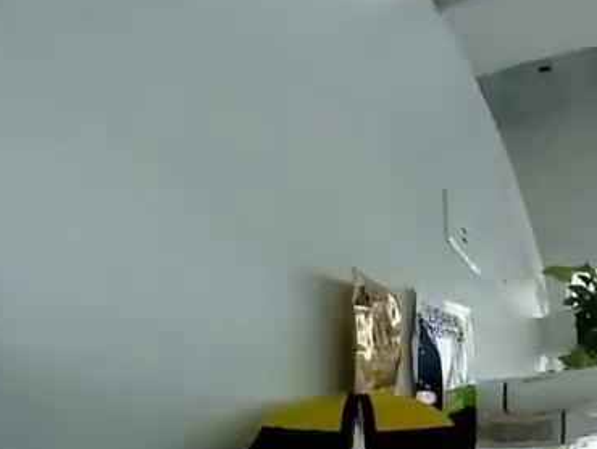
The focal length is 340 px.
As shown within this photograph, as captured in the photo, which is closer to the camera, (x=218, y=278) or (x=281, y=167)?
(x=218, y=278)

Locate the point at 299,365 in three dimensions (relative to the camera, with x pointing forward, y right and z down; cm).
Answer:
(10.9, -0.1, 4.8)

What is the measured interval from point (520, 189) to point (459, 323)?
102.81 inches

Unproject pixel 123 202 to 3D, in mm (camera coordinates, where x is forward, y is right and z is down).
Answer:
(79, -45, -6)

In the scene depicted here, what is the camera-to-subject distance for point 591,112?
1974 mm

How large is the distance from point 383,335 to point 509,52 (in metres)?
2.714

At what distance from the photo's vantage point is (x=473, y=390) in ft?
0.714

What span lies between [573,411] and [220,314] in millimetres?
250

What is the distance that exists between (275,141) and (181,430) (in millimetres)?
101

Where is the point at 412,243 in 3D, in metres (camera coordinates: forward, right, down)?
(0.198, 0.068, 0.011)

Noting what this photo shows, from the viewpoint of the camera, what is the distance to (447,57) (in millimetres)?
459

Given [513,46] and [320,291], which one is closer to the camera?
[320,291]

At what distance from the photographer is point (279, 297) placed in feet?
0.363

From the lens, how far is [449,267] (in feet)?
0.793

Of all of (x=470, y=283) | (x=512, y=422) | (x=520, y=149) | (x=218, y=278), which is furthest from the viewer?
(x=520, y=149)

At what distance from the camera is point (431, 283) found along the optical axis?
0.679ft

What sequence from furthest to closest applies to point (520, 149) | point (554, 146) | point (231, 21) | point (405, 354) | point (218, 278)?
point (520, 149), point (554, 146), point (405, 354), point (231, 21), point (218, 278)

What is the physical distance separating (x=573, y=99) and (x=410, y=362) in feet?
10.684

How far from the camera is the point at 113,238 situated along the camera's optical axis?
7.5 cm

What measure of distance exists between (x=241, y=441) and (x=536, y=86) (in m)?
3.470

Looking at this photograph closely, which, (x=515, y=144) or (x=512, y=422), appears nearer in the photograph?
(x=512, y=422)

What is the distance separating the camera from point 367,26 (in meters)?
0.228

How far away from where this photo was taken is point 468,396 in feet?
0.681
